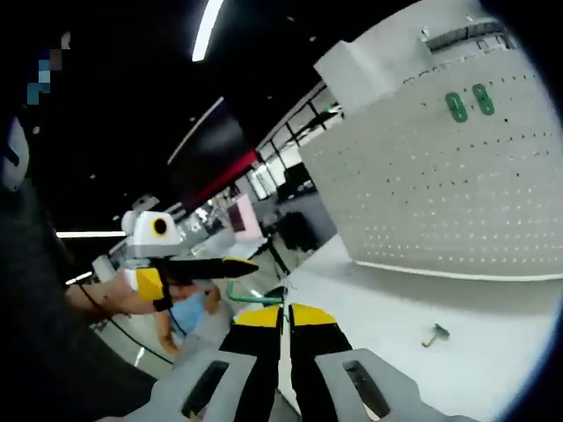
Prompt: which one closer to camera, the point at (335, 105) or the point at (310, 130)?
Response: The point at (335, 105).

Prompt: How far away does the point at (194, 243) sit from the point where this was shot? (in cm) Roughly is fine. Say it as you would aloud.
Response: Four hundred sixty-one centimetres.

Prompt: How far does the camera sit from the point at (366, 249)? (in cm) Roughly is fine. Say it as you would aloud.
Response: Forty-six centimetres.

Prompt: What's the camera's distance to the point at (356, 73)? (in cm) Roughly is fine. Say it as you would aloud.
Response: One hundred eighty-six centimetres.

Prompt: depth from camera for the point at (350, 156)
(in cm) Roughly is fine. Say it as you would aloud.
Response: Thirty-five centimetres.

